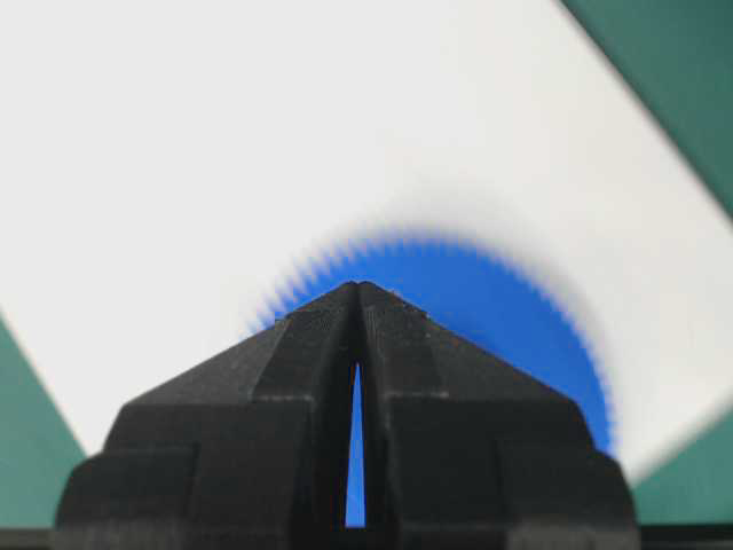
which one closer to camera, pixel [48, 457] or pixel [157, 487]?
=> Pixel [157, 487]
I'd like to know the distance between pixel [646, 235] and pixel [584, 275].
=> 25 mm
How far is pixel [424, 422] from me, looking through this camera?
=> 79 mm
How far is pixel [48, 457] away from pixel [424, 422]?
=> 219 mm
How far off is pixel [328, 117] from whoever took this picture?
=> 267 mm
What is the direct line distance between pixel [470, 95] and pixel [328, 117]?
=> 51 mm
Is pixel [646, 235] in excess of 600 mm from the lens? (yes/no)
=> No
How much distance separates the camera from pixel [470, 95]?
=> 264 mm
